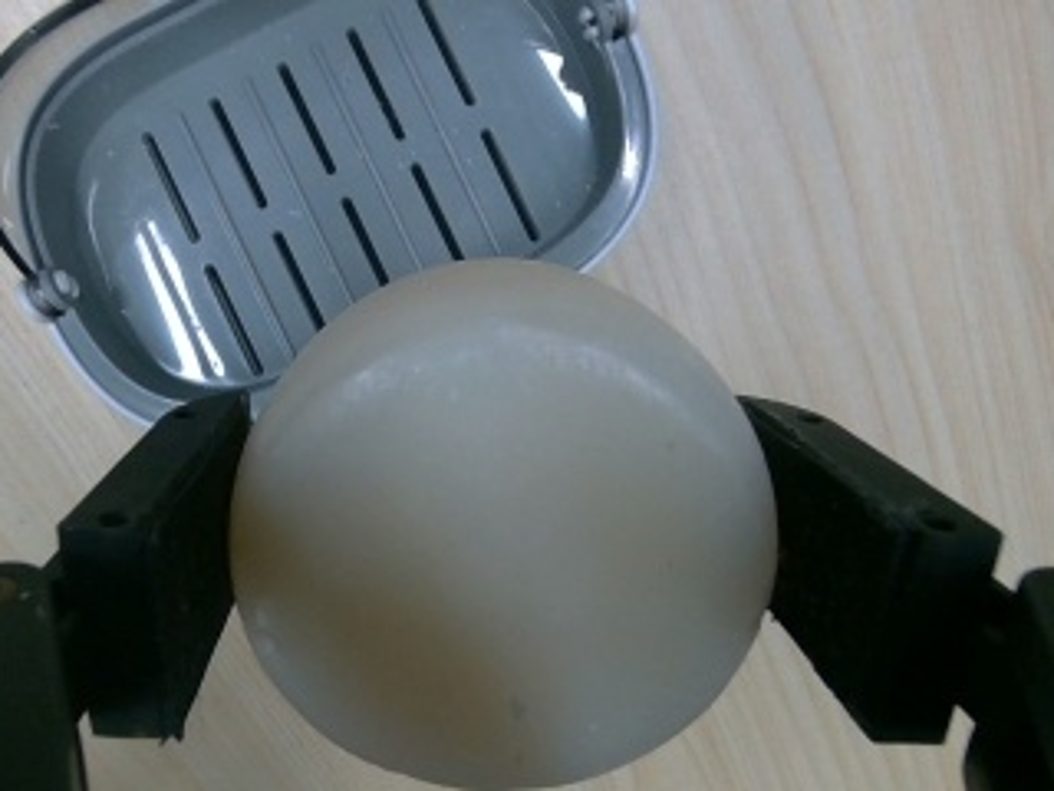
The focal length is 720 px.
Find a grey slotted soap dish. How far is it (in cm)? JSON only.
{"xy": [242, 156], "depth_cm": 17.6}
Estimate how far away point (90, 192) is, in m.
0.17
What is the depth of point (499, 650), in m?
0.07
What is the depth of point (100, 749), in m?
0.23
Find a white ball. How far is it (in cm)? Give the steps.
Pixel: (502, 538)
Endpoints: (311, 344), (686, 719)
Size in pixels = √((686 - 311)² + (719 - 344)²) = 530 px
Actual size ≈ 5.7 cm
Distance from the camera = focal length × actual size / size in pixels = 720 × 5.7 / 530 = 7.7 cm
